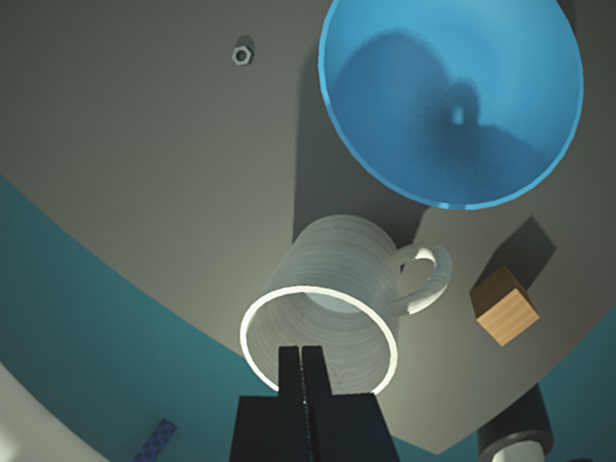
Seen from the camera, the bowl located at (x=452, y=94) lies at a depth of 19.5 cm.
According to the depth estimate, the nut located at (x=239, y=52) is 21.6 cm from the camera.
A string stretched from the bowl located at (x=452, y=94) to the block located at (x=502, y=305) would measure 14.1 cm.
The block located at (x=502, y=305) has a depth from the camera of 20.6 cm.
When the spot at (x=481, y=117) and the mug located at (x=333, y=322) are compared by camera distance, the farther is the mug located at (x=333, y=322).
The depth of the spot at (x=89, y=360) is 207.0 cm.
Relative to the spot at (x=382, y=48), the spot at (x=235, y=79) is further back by 3.5 cm.
